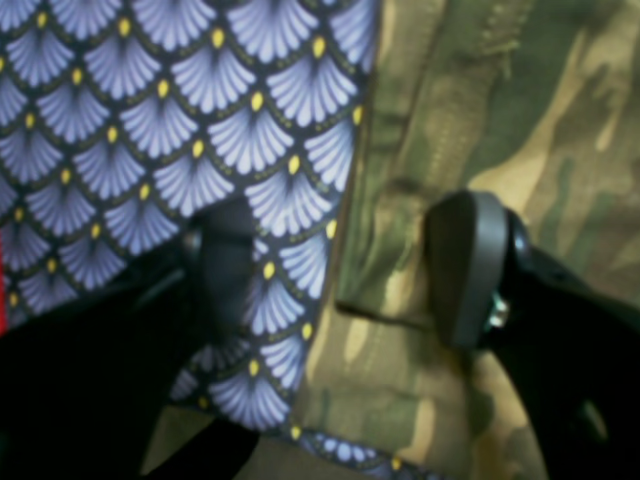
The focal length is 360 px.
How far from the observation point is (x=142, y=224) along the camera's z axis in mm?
148

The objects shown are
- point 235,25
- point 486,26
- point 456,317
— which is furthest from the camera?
point 235,25

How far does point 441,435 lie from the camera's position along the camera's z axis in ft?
0.38

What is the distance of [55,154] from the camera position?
0.510 feet

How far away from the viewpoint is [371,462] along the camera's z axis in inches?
5.16

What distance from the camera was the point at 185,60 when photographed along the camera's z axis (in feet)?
0.45

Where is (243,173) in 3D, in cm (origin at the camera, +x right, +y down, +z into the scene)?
(-2.8, -2.4, 13.5)

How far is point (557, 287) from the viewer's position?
0.07 meters

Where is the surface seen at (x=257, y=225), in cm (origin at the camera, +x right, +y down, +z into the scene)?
(-2.3, -0.5, 13.5)

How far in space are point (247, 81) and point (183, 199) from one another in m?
0.05

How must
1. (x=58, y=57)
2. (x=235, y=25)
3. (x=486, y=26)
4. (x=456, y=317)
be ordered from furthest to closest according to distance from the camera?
1. (x=58, y=57)
2. (x=235, y=25)
3. (x=486, y=26)
4. (x=456, y=317)

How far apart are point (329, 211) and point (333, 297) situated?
30mm

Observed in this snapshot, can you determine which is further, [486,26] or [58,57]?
[58,57]

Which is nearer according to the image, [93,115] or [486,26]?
[486,26]

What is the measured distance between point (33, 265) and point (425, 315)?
166 mm

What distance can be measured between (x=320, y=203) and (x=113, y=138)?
3.46 inches

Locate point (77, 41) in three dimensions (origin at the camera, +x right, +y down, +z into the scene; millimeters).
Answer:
(-95, -78, 148)

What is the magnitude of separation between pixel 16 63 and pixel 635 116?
22.7cm

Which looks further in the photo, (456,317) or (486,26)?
(486,26)

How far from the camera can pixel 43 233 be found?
161 millimetres

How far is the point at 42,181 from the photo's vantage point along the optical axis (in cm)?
15.8

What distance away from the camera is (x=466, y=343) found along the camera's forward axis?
0.08m
